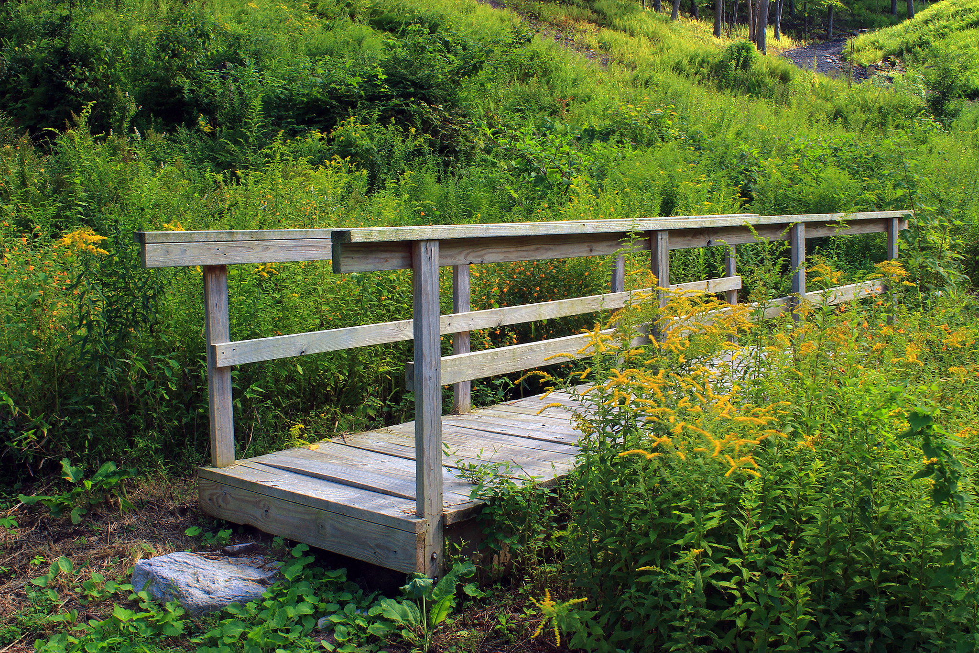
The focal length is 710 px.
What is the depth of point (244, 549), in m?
3.81
